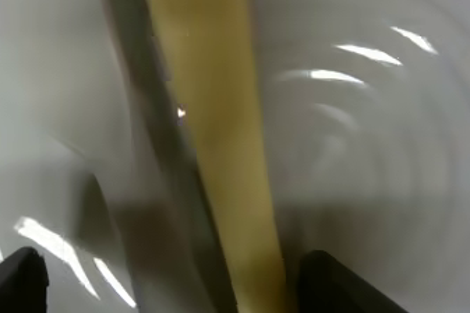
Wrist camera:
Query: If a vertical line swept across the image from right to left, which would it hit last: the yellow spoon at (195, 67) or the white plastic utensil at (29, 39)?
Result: The white plastic utensil.
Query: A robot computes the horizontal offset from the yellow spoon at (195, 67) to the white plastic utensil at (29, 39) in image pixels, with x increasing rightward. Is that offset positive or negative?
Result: Negative.
